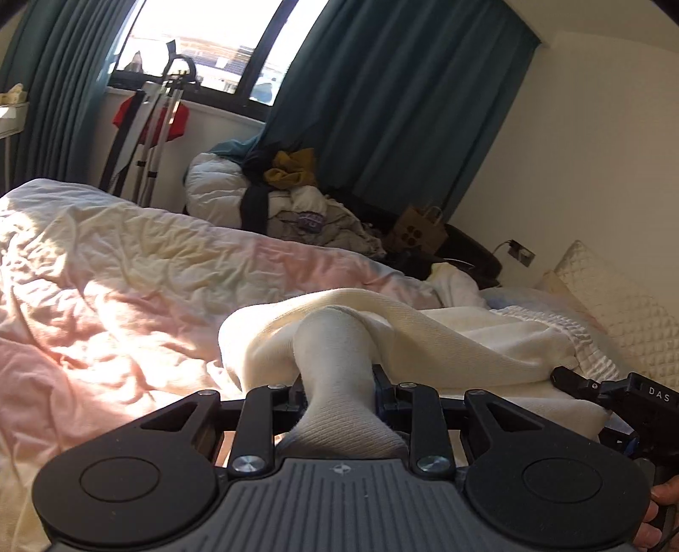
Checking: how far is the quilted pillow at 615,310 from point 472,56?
About 1.69 meters
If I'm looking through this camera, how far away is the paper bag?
About 1.76 meters
